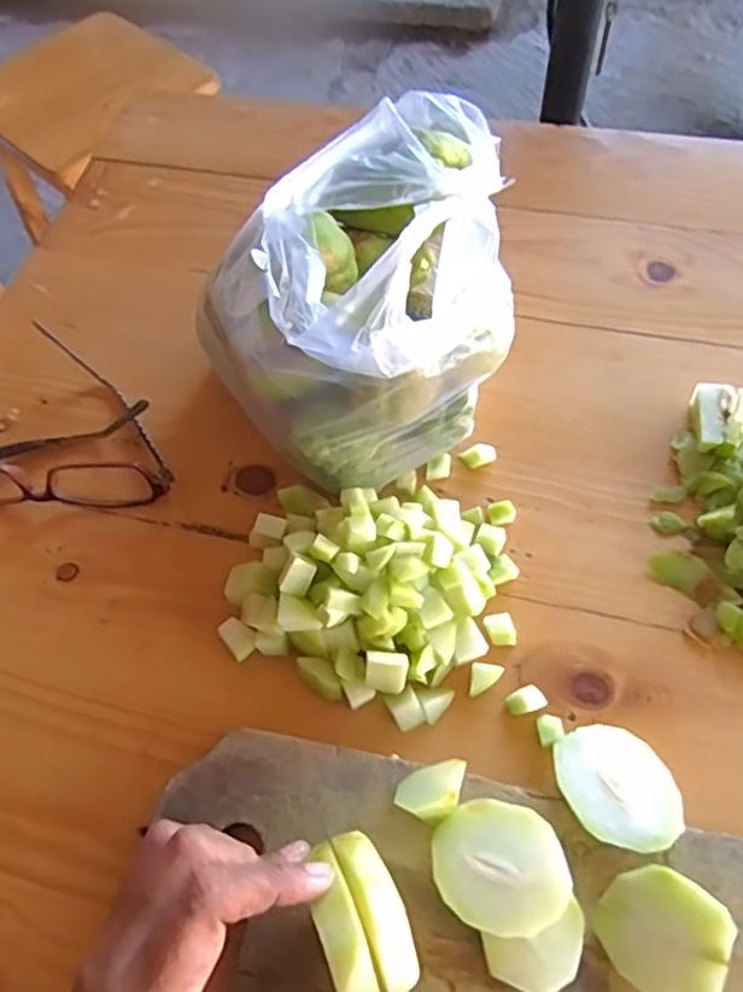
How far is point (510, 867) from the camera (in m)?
0.275
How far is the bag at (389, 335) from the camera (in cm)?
36.8
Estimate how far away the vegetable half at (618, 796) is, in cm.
30.5
